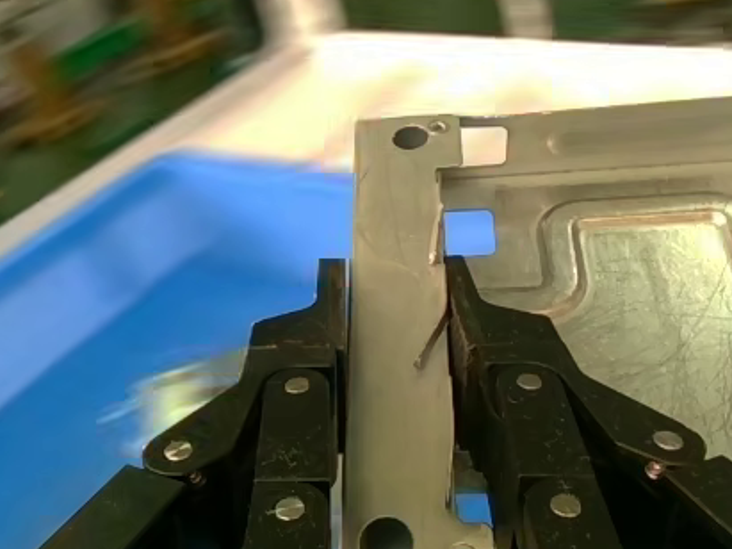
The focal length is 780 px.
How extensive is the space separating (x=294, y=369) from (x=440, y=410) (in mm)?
30

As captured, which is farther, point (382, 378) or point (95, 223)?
point (95, 223)

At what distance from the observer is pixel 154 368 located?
414 mm

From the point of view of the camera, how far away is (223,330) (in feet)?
1.40

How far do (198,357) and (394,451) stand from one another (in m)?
0.29

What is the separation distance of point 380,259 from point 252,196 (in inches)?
12.31

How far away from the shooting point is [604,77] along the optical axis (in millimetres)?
624

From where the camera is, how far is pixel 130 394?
1.309 ft

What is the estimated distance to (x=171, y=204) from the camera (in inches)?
19.88

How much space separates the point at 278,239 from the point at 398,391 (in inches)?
12.94

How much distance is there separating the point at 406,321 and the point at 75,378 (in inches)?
12.71

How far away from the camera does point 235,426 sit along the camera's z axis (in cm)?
11.3

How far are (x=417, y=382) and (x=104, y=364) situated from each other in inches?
12.80

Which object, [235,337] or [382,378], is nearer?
[382,378]

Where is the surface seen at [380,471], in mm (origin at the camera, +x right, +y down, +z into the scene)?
(2, 34, 133)

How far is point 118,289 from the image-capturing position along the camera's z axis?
18.67 inches

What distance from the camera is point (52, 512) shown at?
1.119 feet

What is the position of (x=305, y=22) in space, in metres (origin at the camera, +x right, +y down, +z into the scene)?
(-0.064, -0.264, 0.806)

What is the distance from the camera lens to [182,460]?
0.347 ft

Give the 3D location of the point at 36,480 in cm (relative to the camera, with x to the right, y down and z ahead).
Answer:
(-15.6, 9.7, 36.1)
